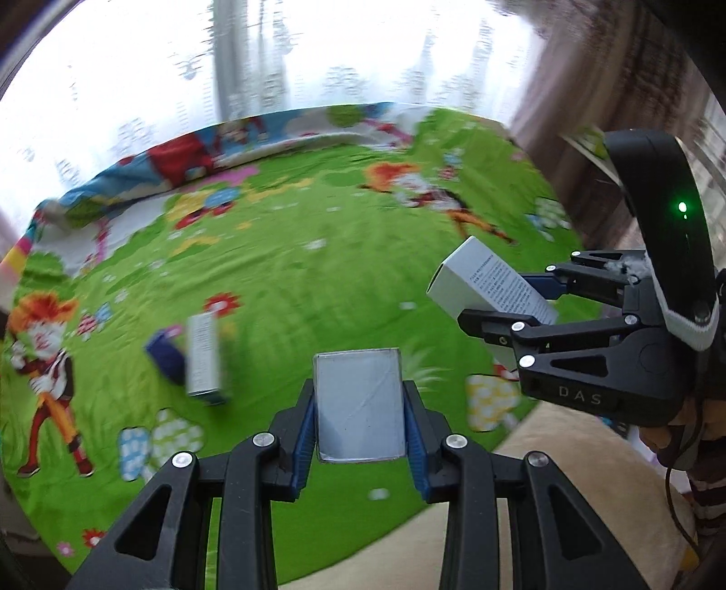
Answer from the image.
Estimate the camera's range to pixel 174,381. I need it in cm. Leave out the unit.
21.1
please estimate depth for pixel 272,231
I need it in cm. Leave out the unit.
32.3
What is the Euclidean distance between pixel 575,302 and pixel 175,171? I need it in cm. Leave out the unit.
66.4
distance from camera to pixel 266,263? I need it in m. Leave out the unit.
0.294
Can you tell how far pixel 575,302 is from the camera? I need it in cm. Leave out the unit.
31.2
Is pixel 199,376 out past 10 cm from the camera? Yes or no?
Yes.
